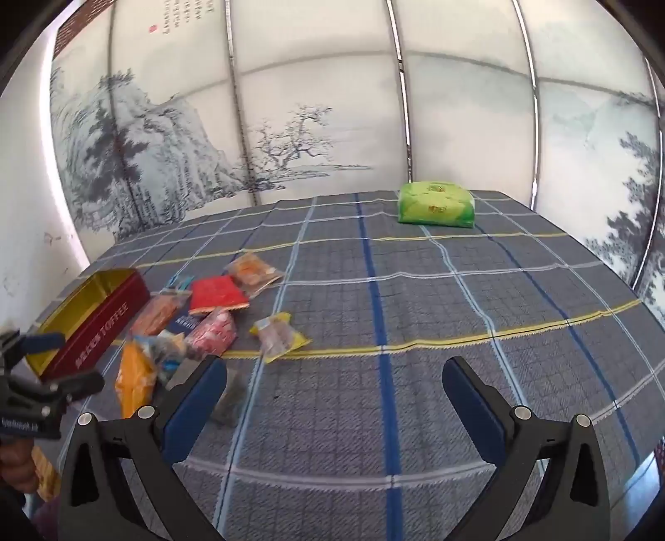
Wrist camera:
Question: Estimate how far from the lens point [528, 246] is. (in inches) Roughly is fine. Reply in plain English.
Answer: The estimated depth of point [528, 246] from the camera is 13 in.

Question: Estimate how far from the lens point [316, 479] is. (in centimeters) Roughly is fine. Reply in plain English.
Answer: The estimated depth of point [316, 479] from the camera is 12 cm.

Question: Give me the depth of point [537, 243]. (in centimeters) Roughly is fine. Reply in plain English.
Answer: Along the camera's viewing axis, point [537, 243] is 33 cm out.

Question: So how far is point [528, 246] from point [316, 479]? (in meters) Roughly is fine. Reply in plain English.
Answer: Measured point to point, point [528, 246] and point [316, 479] are 0.43 m apart.

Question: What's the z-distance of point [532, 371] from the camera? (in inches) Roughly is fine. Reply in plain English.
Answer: The camera sees point [532, 371] at a depth of 6 in.

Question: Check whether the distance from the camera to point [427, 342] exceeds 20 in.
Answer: No.

